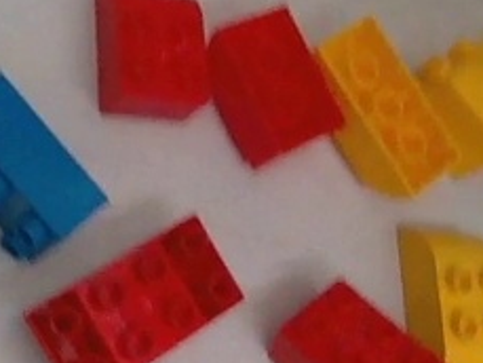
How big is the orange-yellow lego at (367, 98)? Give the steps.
Physical size ≈ 6.3 cm
Edge pixels: (333, 39), (421, 188)
Size in the image = √((421 - 333)² + (188 - 39)²) = 173 px
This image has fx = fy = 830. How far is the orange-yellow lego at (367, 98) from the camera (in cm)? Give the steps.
Depth = focal length · physical size / size in the image = 830 · 6.3 / 173 = 30.2 cm
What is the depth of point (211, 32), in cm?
30.1
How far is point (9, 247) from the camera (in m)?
0.244
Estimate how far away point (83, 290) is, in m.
0.236
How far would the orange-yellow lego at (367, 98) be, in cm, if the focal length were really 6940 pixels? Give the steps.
Depth = focal length · physical size / size in the image = 6940 · 6.3 / 173 = 252.7 cm
